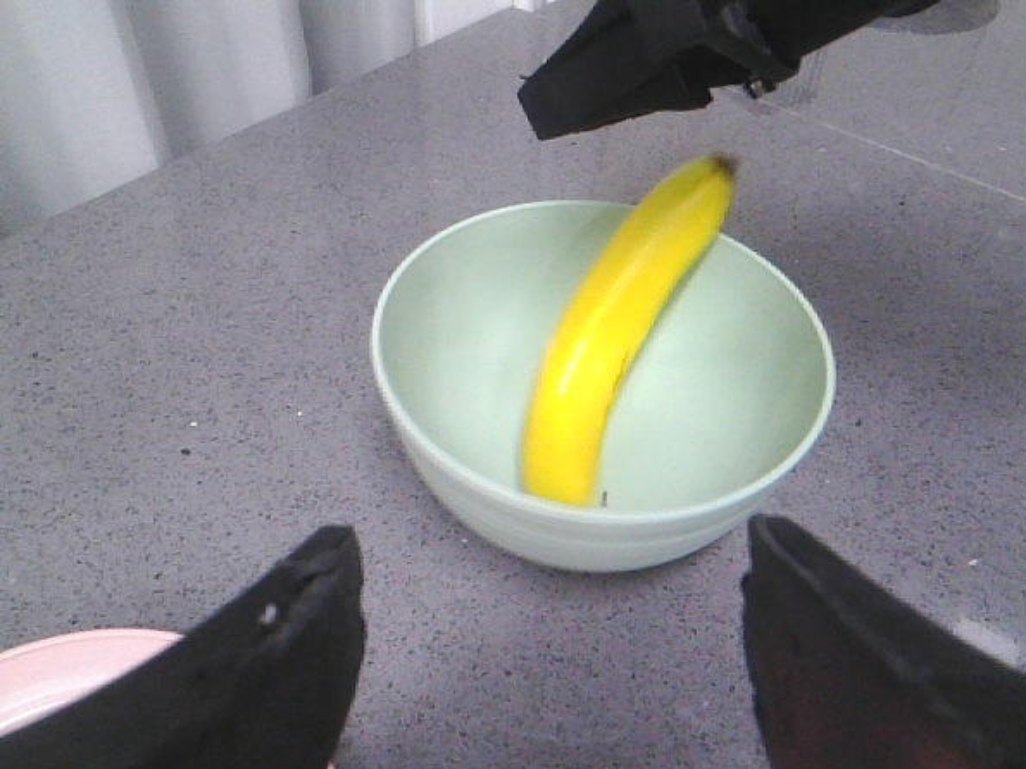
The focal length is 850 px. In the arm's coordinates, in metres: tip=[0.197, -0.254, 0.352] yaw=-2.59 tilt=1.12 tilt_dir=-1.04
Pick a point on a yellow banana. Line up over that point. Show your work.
Yellow banana: at (613, 323)
Going straight down, the gripper lands: below the picture
Gap right in the picture ≈ 0.039 m
Gap up in the picture ≈ 0.222 m
Picture right, in the arm's axes = (cos(yaw), sin(yaw)) = (cos(-2.59), sin(-2.59)) = (-0.852, -0.524)
Picture up, in the arm's axes = (-sin(yaw), cos(yaw)) = (0.524, -0.852)
Move = gap right × picture right + gap up × picture up = 0.039 × (-0.852, -0.524) + 0.222 × (0.524, -0.852) = (0.083, -0.210) m
Goal = tip + move = (0.197, -0.254) + (0.083, -0.210) = (0.280, -0.464) m
Distance to move = √(0.083² + (-0.210)²) = 0.226 m
Lined up before moving (within 0.02 m)? 0.226 ≥ 0.02, so no
